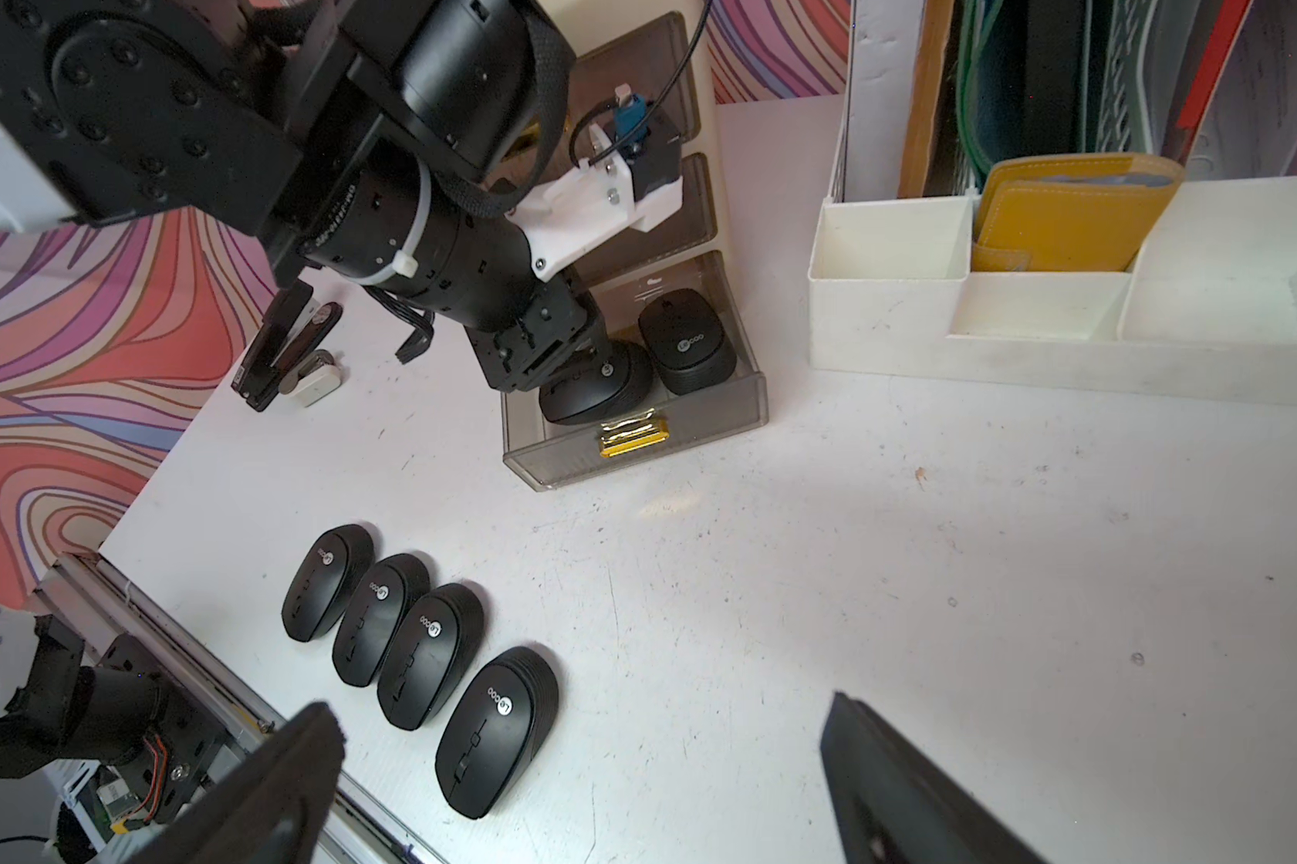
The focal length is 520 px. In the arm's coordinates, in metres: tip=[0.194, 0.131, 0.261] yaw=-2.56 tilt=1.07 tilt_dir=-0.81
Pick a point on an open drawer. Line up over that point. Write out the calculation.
Open drawer: pixel (570, 457)
Where the gripper would land: (734, 779)
Offset right in the image ≈ -0.090 m
Offset up in the image ≈ 0.192 m
Image right, in the arm's axes = (cos(yaw), sin(yaw)) = (cos(-2.56), sin(-2.56)) = (-0.836, -0.549)
Image up, in the arm's axes = (-sin(yaw), cos(yaw)) = (0.549, -0.836)
Move = offset right × image right + offset up × image up = -0.090 × (-0.836, -0.549) + 0.192 × (0.549, -0.836) = (0.181, -0.111) m
Goal = tip + move = (0.194, 0.131) + (0.181, -0.111) = (0.375, 0.020) m
Distance to move = √(0.181² + (-0.111)²) = 0.212 m
Lined up already (within 0.02 m)? 0.212 ≥ 0.02, so no
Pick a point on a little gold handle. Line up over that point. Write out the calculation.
Little gold handle: pixel (632, 440)
Where the gripper would land: (734, 779)
Offset right in the image ≈ -0.041 m
Offset up in the image ≈ 0.197 m
Image right, in the arm's axes = (cos(yaw), sin(yaw)) = (cos(-2.56), sin(-2.56)) = (-0.836, -0.549)
Image up, in the arm's axes = (-sin(yaw), cos(yaw)) = (0.549, -0.836)
Move = offset right × image right + offset up × image up = -0.041 × (-0.836, -0.549) + 0.197 × (0.549, -0.836) = (0.142, -0.142) m
Goal = tip + move = (0.194, 0.131) + (0.142, -0.142) = (0.336, -0.011) m
Distance to move = √(0.142² + (-0.142)²) = 0.201 m
Lined up already (within 0.02 m)? 0.201 ≥ 0.02, so no
